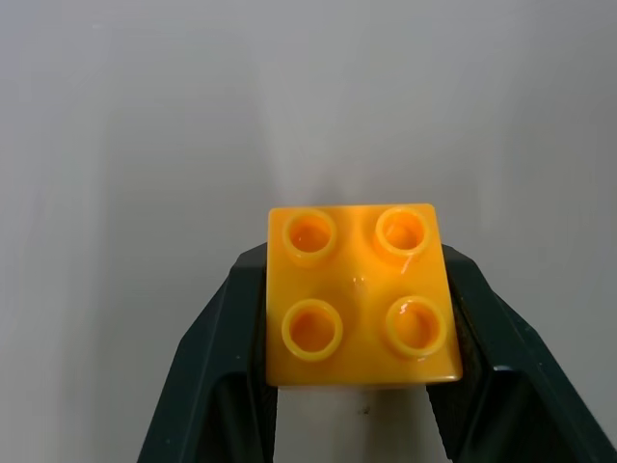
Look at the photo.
How wide is the orange-yellow cube at 359,294 from the gripper's point of view?
Options: 3.4 centimetres | 1.9 centimetres | 6.1 centimetres
3.4 centimetres
Say the depth of the orange-yellow cube at 359,294.
Options: 2.8 centimetres | 7.0 centimetres | 4.4 centimetres
7.0 centimetres
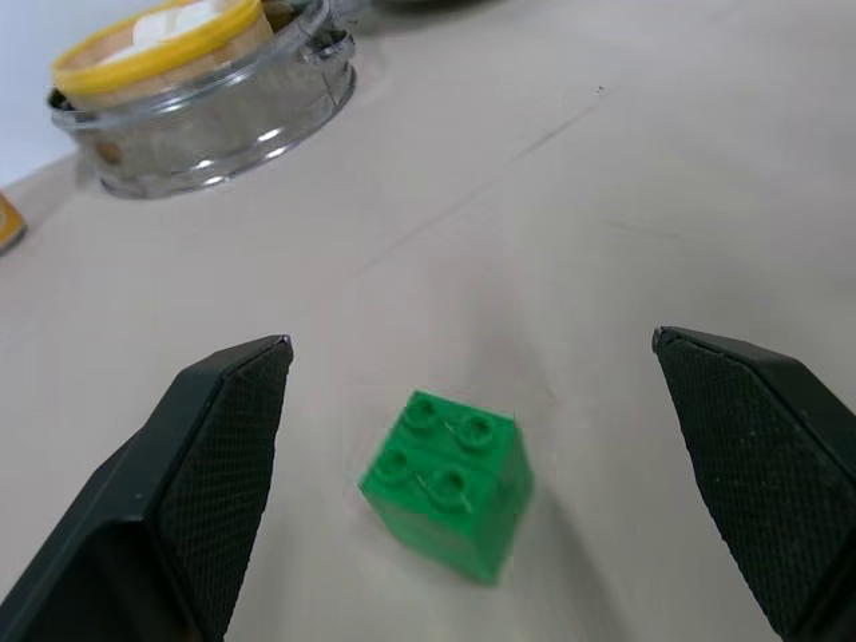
How wide is the green cube at 444,476 from the gripper's point of view?
Options: 4.3 centimetres | 3.0 centimetres
4.3 centimetres
Say the depth of the green cube at 444,476.
Options: 12.4 centimetres | 5.8 centimetres
12.4 centimetres
